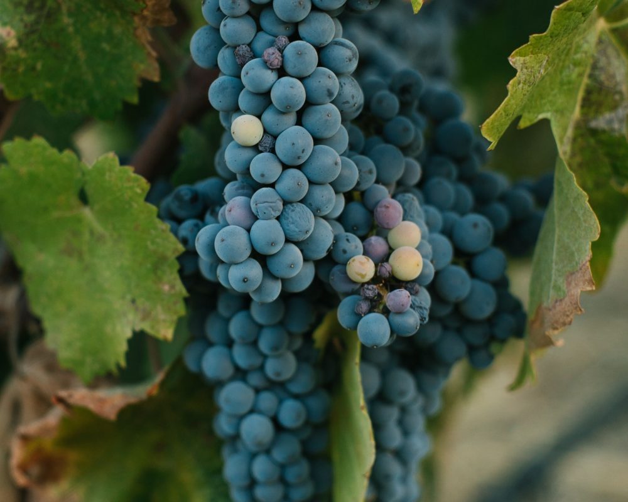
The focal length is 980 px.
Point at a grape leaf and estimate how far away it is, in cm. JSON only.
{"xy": [559, 266], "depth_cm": 41.7}
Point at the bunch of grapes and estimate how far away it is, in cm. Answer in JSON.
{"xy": [382, 278], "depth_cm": 39.7}
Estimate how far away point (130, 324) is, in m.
0.461
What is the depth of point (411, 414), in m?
0.491
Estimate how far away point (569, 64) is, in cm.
42.8
